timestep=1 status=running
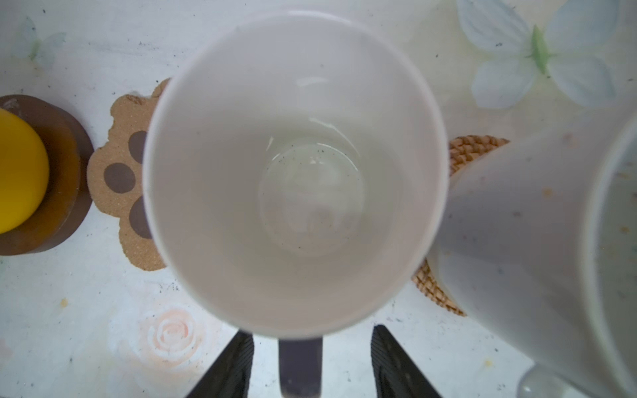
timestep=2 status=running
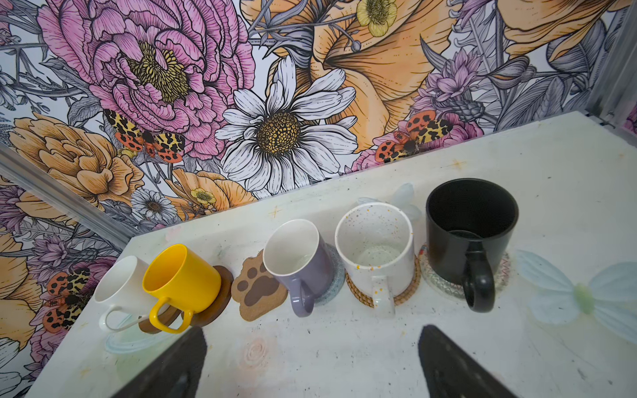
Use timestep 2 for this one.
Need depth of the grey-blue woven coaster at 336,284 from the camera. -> 0.347 m.
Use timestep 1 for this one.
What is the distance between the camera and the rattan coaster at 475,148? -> 0.143 m.
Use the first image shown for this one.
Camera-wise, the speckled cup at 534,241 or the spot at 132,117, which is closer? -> The speckled cup at 534,241.
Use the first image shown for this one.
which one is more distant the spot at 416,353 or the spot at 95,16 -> The spot at 95,16.
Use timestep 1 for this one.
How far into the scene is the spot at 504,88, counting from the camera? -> 0.149 m.
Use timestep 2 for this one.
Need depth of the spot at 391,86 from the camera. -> 0.396 m.
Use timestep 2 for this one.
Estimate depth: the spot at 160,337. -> 0.418 m.
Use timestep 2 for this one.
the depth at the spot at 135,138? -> 0.495 m.
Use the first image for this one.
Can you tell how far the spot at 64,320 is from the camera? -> 0.165 m.
